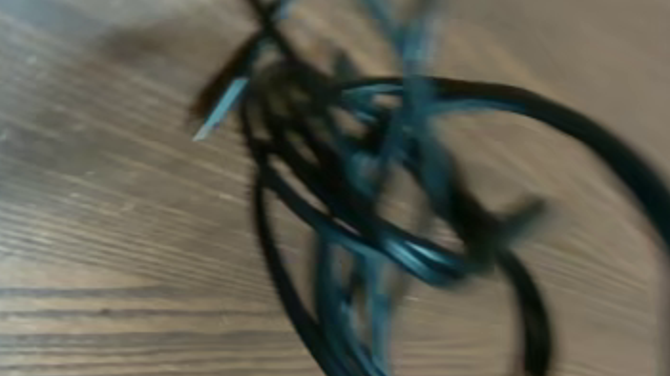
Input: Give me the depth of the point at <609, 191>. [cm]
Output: 45.8 centimetres
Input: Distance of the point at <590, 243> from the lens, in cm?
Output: 47.5 centimetres
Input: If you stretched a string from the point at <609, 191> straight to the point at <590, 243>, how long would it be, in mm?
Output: 42 millimetres
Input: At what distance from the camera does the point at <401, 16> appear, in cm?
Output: 27.9 centimetres
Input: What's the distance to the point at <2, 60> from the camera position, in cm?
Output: 19.1 centimetres
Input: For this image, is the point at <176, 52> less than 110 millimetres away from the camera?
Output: nope
